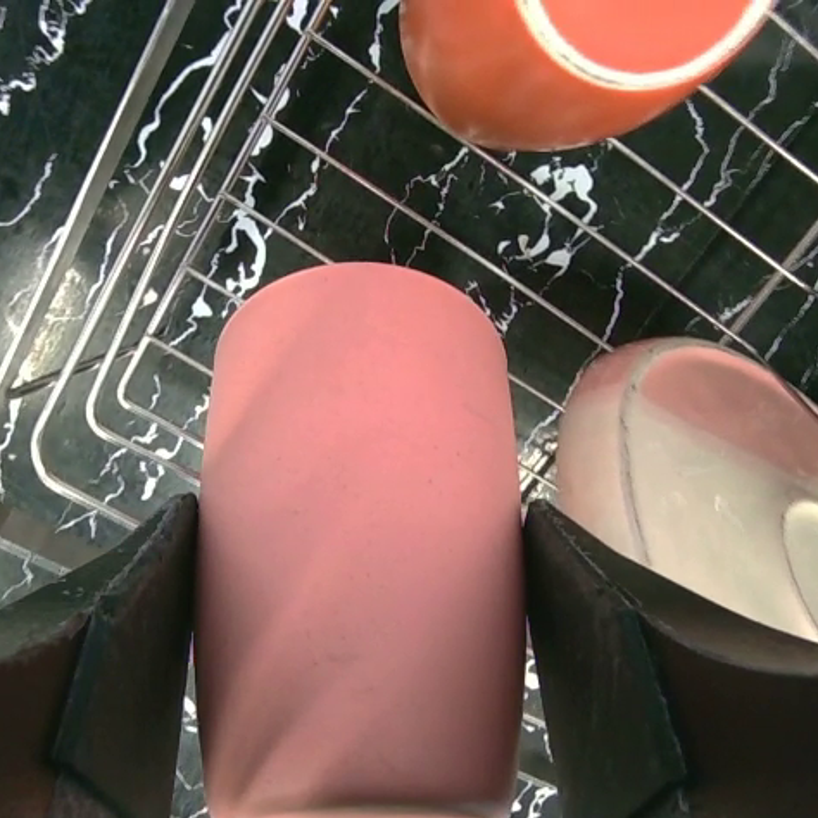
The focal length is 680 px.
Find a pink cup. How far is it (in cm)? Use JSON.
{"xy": [359, 568], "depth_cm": 11.2}
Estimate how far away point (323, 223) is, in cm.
26.7
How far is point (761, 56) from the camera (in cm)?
25.4
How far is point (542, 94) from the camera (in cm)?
15.1
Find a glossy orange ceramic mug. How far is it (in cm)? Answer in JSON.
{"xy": [516, 73], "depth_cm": 15.0}
